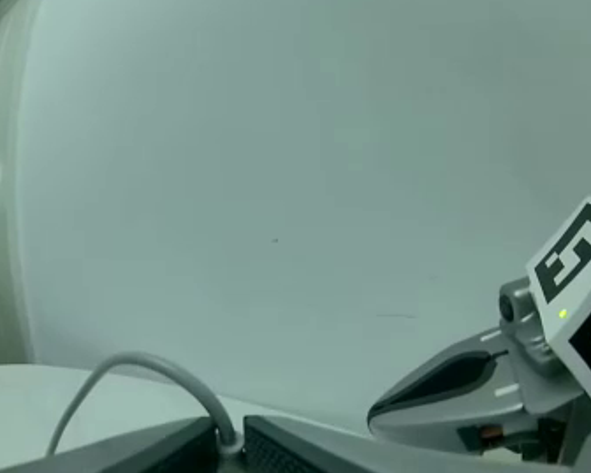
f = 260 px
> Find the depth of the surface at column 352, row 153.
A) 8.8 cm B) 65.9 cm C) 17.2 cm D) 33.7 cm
D
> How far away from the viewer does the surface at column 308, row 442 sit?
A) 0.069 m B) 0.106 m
A
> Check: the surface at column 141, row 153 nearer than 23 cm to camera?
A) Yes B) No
B
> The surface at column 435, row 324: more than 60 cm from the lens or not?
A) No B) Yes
A
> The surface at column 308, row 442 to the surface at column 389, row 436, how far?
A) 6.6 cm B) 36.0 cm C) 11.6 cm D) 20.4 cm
C
